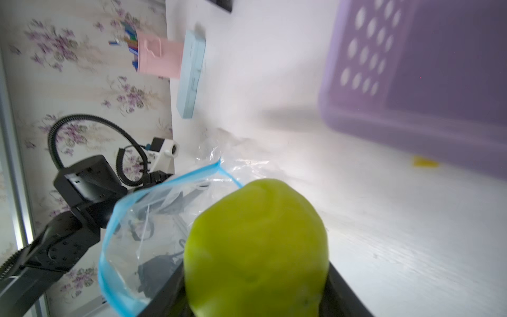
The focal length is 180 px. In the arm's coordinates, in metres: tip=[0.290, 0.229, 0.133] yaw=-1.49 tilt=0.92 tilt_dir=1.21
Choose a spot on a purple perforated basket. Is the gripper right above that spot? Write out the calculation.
Purple perforated basket: at (412, 83)
Spot straight below the gripper: (353, 203)
Error right in the image ≈ 0.037 m
Error up in the image ≈ 0.098 m
Image right, in the arm's axes = (cos(yaw), sin(yaw)) = (cos(-1.49), sin(-1.49)) = (0.081, -0.997)
Image up, in the arm's axes = (-sin(yaw), cos(yaw)) = (0.997, 0.081)
Move = error right × image right + error up × image up = 0.037 × (0.081, -0.997) + 0.098 × (0.997, 0.081) = (0.101, -0.029) m
Goal = tip + move = (0.290, 0.229) + (0.101, -0.029) = (0.391, 0.200) m
Length of the move = √(0.101² + (-0.029)²) = 0.105 m
Lined up (within 0.02 m)? 0.105 ≥ 0.02, so no
